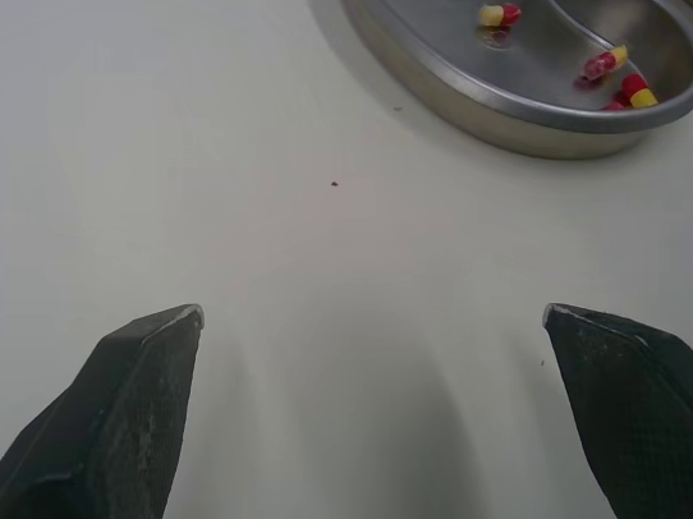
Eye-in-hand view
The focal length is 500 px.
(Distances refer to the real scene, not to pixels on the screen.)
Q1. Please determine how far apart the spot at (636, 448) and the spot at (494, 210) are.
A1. Looks like 10.2 centimetres.

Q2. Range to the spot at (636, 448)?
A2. The spot at (636, 448) sits about 7.3 centimetres away.

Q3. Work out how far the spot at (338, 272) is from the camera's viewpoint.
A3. The spot at (338, 272) sits about 14.4 centimetres away.

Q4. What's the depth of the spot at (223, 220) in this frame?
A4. It's about 14.8 centimetres away.

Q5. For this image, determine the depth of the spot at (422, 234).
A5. Somewhere near 15.6 centimetres.

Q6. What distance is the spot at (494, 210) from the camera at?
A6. 16.6 centimetres or so.

